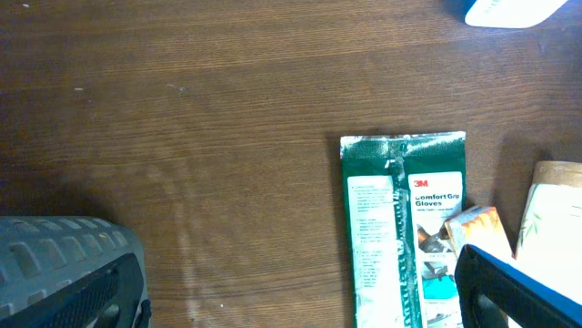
Operator: quick q: the point at <435, 211> under 50 cm from the cam?
Robot: Yes.
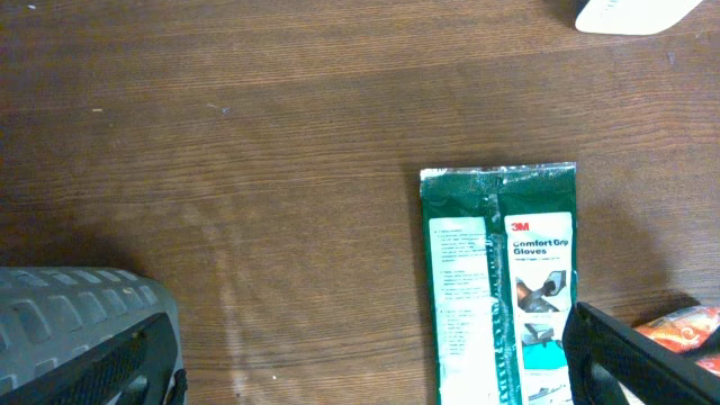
Operator: quick q: the point at <339, 59> under 20 cm from the cam?
Robot: No.
